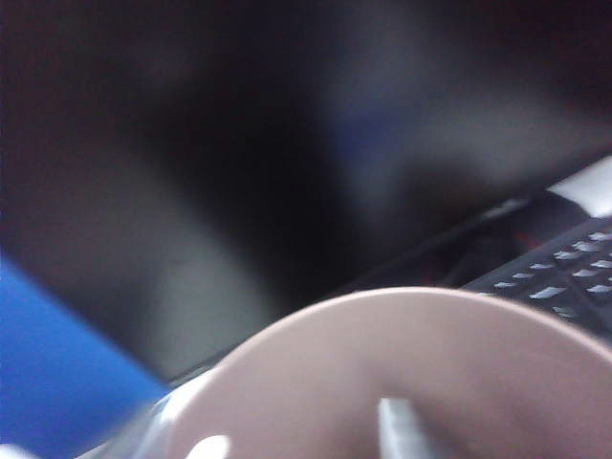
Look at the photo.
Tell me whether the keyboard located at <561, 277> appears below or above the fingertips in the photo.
Above.
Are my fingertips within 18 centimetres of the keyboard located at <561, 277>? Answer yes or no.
No.
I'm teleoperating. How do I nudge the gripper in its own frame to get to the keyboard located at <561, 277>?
23.6 centimetres right; 15.4 centimetres down; 27.0 centimetres forward.
